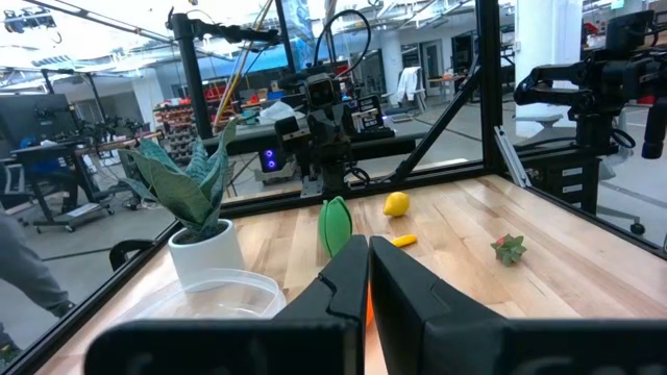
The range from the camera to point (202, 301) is 438 mm.
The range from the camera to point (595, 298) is 330 mm.
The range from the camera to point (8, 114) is 2925 mm.
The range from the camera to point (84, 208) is 3268 mm.
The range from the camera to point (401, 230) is 539 mm.
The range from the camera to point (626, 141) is 727 mm.
